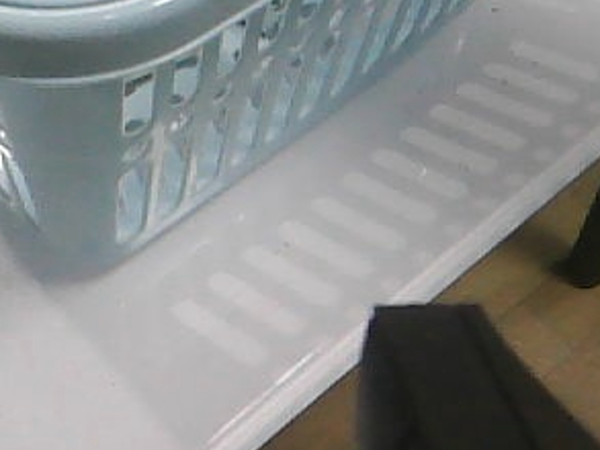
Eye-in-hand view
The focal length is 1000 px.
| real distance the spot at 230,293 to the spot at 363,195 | 0.075 m |
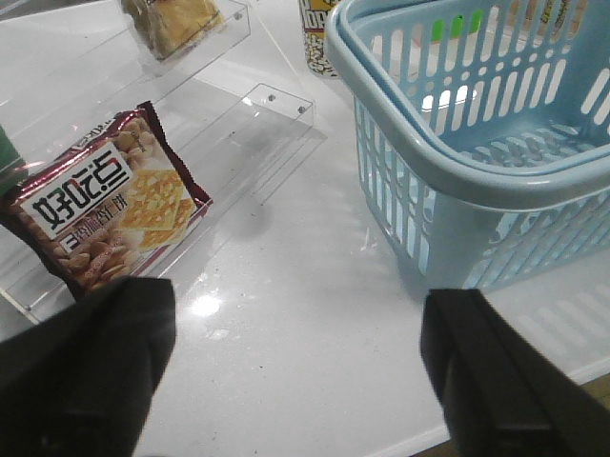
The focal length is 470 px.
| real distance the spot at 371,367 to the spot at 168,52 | 0.334 m |
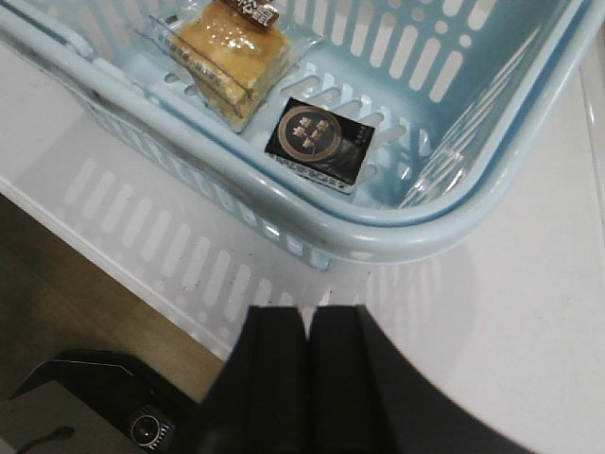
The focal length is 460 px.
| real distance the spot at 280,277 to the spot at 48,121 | 0.235 m |
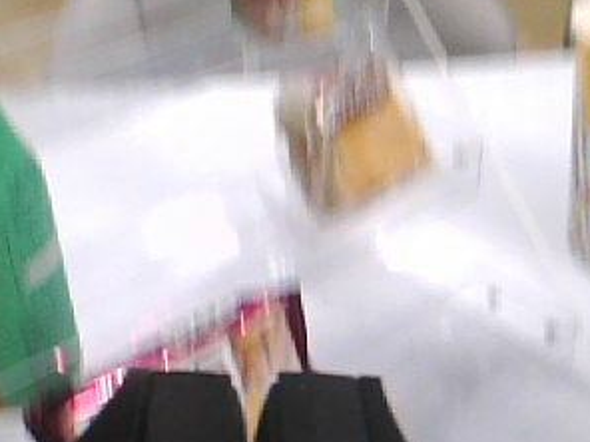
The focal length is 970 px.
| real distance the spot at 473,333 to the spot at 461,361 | 0.029 m |
